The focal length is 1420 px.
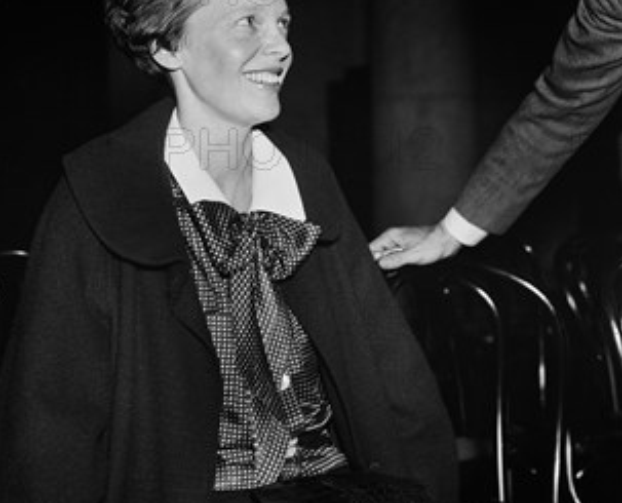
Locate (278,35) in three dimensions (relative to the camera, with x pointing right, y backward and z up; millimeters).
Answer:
(-47, -2052, 309)

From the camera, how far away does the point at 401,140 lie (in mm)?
6171

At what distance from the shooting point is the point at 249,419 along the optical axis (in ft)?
6.44

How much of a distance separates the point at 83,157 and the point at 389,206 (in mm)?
4325

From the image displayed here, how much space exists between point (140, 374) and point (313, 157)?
474mm

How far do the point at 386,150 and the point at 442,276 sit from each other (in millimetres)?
3302

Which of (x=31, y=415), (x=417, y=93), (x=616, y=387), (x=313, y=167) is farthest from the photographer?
(x=417, y=93)

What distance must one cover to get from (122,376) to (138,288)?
0.39 feet

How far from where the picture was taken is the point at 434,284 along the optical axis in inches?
115

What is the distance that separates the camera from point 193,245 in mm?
1976

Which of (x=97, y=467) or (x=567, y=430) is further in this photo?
(x=567, y=430)

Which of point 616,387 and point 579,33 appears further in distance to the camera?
point 616,387

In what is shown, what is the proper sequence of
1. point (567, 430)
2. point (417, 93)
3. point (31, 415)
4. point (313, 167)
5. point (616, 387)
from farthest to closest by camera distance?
point (417, 93), point (616, 387), point (567, 430), point (313, 167), point (31, 415)

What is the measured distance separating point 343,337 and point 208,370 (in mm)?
239

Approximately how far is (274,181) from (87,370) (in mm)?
430

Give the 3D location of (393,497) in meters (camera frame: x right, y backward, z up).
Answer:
(0.11, -1.88, -0.33)

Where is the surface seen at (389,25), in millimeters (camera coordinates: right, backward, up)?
(338, -6187, 978)

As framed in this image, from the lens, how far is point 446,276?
2.96 m

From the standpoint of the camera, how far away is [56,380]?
6.01 feet

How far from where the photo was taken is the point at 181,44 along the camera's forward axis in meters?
2.04

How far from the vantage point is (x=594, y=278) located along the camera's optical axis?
4.51m

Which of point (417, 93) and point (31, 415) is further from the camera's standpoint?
point (417, 93)

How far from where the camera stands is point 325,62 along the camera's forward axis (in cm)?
813
